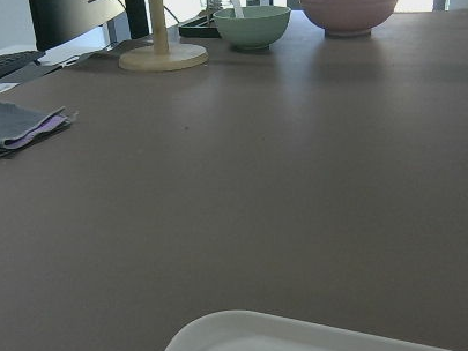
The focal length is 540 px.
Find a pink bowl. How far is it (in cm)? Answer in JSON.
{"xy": [348, 9], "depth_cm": 90.8}
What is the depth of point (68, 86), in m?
0.795
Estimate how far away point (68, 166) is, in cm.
52.1
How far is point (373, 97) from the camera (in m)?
0.640
